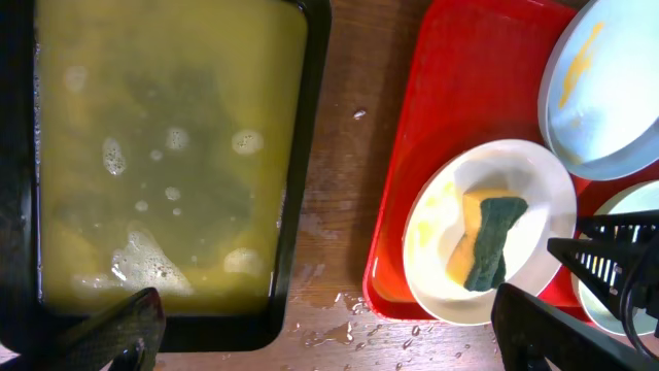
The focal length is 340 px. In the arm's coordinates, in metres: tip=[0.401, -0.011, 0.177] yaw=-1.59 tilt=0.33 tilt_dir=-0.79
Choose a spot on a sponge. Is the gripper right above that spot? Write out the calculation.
Sponge: at (495, 207)
Going straight down, the gripper lands at: (276, 177)
Gap right in the picture ≈ 0.188 m
Gap up in the picture ≈ -0.027 m
Picture right, in the arm's axes = (cos(yaw), sin(yaw)) = (cos(-1.59), sin(-1.59)) = (-0.019, -1.000)
Picture up, in the arm's axes = (-sin(yaw), cos(yaw)) = (1.000, -0.019)
Move = gap right · picture right + gap up · picture up = 0.188 · (-0.019, -1.000) + (-0.027) · (1.000, -0.019) = (-0.031, -0.187) m
Goal = tip + move = (0.401, -0.011) + (-0.031, -0.187) = (0.370, -0.198) m
Length of the move = √((-0.031)² + (-0.187)²) = 0.190 m
Lined up (within 0.02 m)? 0.190 ≥ 0.02, so no
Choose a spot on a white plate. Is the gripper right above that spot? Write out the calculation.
White plate: at (513, 165)
Going straight down, the gripper lands at: (276, 177)
Gap right in the picture ≈ 0.222 m
Gap up in the picture ≈ 0.005 m
Picture right, in the arm's axes = (cos(yaw), sin(yaw)) = (cos(-1.59), sin(-1.59)) = (-0.019, -1.000)
Picture up, in the arm's axes = (-sin(yaw), cos(yaw)) = (1.000, -0.019)
Move = gap right · picture right + gap up · picture up = 0.222 · (-0.019, -1.000) + 0.005 · (1.000, -0.019) = (0.001, -0.222) m
Goal = tip + move = (0.401, -0.011) + (0.001, -0.222) = (0.402, -0.233) m
Length of the move = √(0.001² + (-0.222)²) = 0.222 m
Lined up (within 0.02 m)? 0.222 ≥ 0.02, so no
